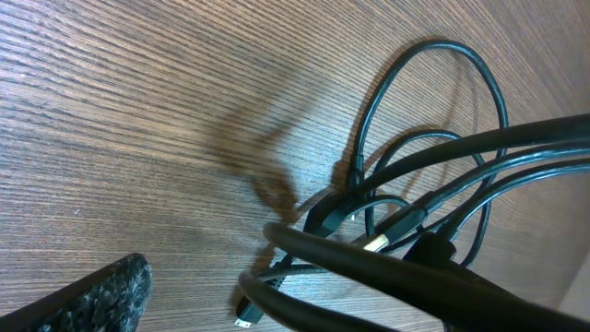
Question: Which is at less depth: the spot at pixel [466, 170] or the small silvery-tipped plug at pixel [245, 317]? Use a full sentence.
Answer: In this photo, of the spot at pixel [466, 170] and the small silvery-tipped plug at pixel [245, 317], the one closer to the camera is the small silvery-tipped plug at pixel [245, 317].

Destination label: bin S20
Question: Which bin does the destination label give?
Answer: S20

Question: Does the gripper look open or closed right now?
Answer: It looks open

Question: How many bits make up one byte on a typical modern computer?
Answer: Eight bits

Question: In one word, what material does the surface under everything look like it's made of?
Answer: Wood

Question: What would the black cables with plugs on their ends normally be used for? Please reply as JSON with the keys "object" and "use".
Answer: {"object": "black cables", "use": "connecting electronic devices for power or data"}

